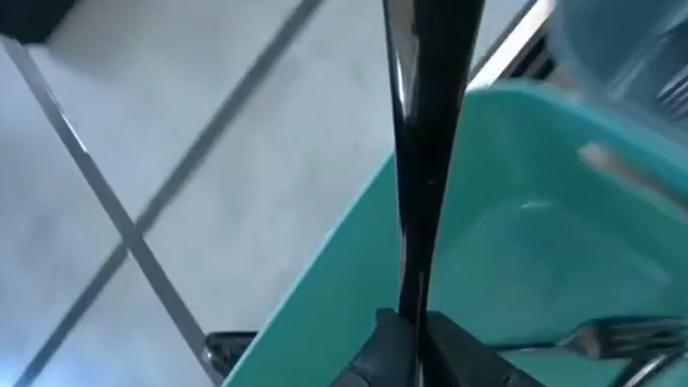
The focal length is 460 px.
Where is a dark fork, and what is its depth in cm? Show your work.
Position in the image: (633, 336)
Opposite edges: (589, 322), (591, 358)
Apparent span = sqrt((591 - 589)^2 + (358 - 322)^2) = 36 px
Actual span ≈ 2.1 cm
Depth = focal length * actual span / apparent span = 460 * 2.1 / 36 = 26.8 cm
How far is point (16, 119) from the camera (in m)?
2.039
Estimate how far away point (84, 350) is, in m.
1.668
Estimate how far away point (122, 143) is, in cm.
173.6
